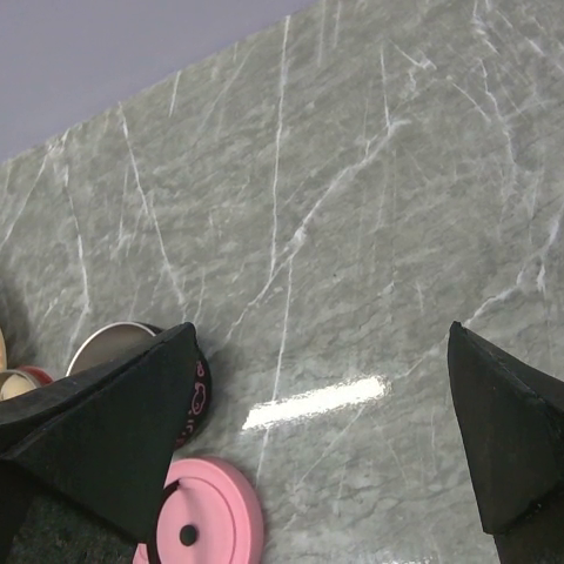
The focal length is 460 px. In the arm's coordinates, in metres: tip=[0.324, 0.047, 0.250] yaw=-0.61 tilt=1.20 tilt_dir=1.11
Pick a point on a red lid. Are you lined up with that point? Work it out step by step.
Red lid: at (210, 523)
Going straight down, the gripper lands at: (441, 385)
Offset right in the picture ≈ -0.192 m
Offset up in the picture ≈ -0.111 m
Picture right, in the arm's axes = (cos(yaw), sin(yaw)) = (cos(-0.61), sin(-0.61)) = (0.820, -0.573)
Picture up, in the arm's axes = (-sin(yaw), cos(yaw)) = (0.573, 0.820)
Move = offset right · picture right + offset up · picture up = -0.192 · (0.820, -0.573) + (-0.111) · (0.573, 0.820) = (-0.221, 0.019) m
New position = tip + move = (0.324, 0.047) + (-0.221, 0.019) = (0.103, 0.066) m
Distance to move = √((-0.221)² + 0.019²) = 0.222 m
Lined up (within 0.02 m)? 0.222 ≥ 0.02, so no
